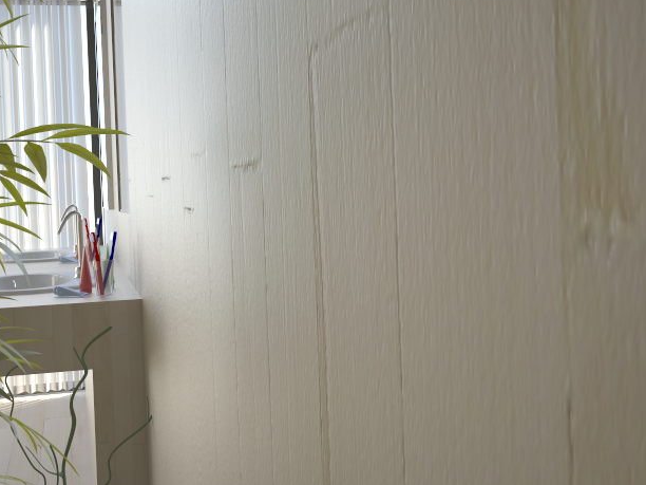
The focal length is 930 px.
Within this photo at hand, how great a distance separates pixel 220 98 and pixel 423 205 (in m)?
0.65

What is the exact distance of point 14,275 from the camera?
316cm

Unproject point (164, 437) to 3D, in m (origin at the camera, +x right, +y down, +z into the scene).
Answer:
(-0.34, 0.42, 2.01)

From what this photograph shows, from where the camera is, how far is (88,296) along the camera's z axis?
2574 mm

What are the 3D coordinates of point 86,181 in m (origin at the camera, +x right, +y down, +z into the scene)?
(-1.23, -0.32, 4.81)

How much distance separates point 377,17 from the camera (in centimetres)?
53

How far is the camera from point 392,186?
20.7 inches

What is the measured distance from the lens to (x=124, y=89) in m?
2.90

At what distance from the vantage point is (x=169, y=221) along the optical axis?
5.60 ft

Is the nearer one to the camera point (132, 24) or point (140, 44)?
point (140, 44)

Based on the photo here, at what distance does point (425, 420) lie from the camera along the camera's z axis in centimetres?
49

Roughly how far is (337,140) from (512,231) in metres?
0.26

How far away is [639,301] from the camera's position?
303 mm

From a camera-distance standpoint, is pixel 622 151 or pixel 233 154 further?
pixel 233 154

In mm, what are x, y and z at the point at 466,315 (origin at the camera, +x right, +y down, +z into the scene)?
(66, 34, 437)

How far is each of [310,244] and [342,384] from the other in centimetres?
12

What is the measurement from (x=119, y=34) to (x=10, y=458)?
183 centimetres

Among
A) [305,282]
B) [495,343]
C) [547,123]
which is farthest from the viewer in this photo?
[305,282]

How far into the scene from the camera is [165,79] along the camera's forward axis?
167 centimetres

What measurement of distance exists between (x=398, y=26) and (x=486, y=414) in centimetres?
21

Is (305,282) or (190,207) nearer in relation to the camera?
(305,282)

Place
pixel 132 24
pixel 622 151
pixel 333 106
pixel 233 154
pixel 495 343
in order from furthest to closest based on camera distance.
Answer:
pixel 132 24
pixel 233 154
pixel 333 106
pixel 495 343
pixel 622 151

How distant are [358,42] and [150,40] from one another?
142 centimetres
